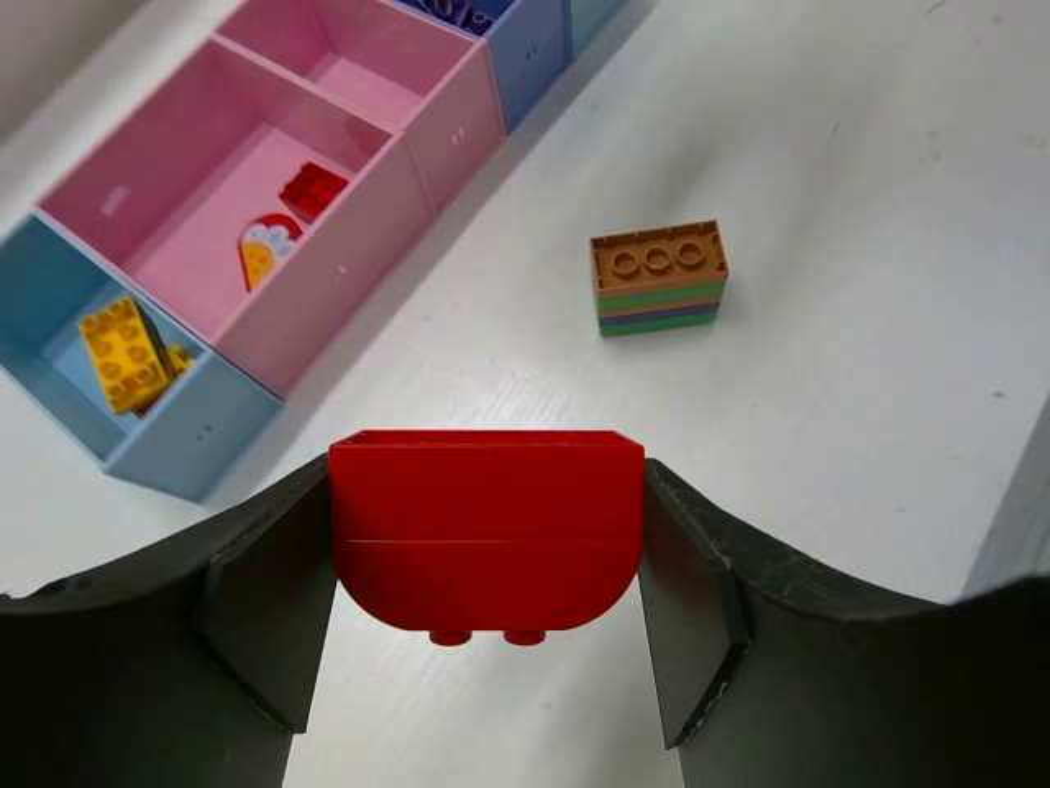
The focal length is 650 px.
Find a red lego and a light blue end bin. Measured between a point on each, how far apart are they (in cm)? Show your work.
Red lego: at (468, 532), depth ~ 13.0 cm
Light blue end bin: at (176, 450), depth ~ 32.4 cm
Gap in the image plane ~ 16.1 cm
Depth gap = 32.4 - 13.0 = 19.4 cm
Straight-line distance = sqrt(gap in the image plane**2 + depth gap**2) = sqrt(16.1**2 + 19.4**2) = 25.2 cm
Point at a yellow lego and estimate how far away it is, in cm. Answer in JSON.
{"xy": [125, 352], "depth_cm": 34.0}
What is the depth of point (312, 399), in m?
0.38
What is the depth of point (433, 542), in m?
0.13
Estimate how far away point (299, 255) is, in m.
0.32
